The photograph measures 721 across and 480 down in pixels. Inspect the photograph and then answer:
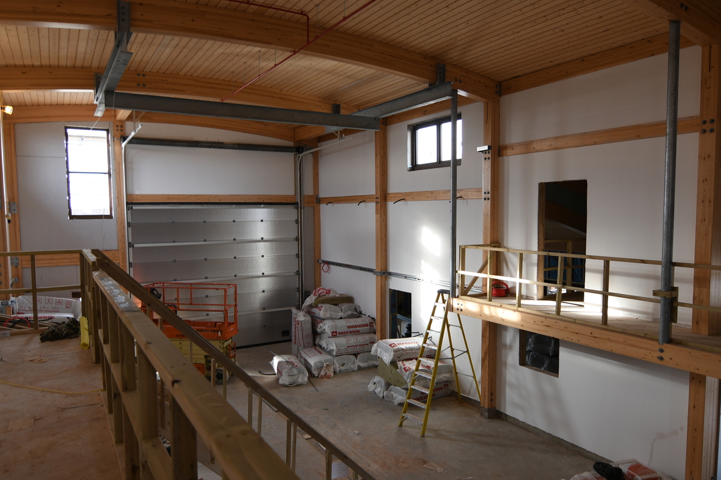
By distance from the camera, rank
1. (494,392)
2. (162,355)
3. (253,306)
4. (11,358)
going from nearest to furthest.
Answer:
(162,355), (11,358), (494,392), (253,306)

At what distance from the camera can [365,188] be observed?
12.6m

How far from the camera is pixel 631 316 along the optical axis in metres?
6.74

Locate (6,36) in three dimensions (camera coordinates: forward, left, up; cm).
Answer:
(702, 468, 269)

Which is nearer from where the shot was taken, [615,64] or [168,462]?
[168,462]

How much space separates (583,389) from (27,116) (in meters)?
12.3

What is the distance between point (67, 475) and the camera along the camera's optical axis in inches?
106

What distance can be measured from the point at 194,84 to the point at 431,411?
279 inches

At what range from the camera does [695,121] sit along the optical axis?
5928mm

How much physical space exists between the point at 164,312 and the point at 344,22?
4.93m

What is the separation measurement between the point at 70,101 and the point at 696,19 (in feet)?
38.4

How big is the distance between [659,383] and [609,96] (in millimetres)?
3813

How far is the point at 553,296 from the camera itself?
8.21m

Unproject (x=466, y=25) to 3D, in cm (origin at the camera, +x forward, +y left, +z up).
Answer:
(633, -130, 260)

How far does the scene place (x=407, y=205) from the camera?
11183 mm

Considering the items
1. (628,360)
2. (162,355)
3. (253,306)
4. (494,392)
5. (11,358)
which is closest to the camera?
(162,355)

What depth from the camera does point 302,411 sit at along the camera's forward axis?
9.53 metres

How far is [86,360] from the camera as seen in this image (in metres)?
4.92

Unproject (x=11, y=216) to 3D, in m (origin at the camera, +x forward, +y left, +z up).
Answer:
(11.20, 7.42, 0.50)

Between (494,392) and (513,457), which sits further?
(494,392)

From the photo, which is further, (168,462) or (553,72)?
(553,72)

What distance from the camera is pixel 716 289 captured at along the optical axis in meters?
5.68

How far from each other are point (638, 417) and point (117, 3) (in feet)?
26.0
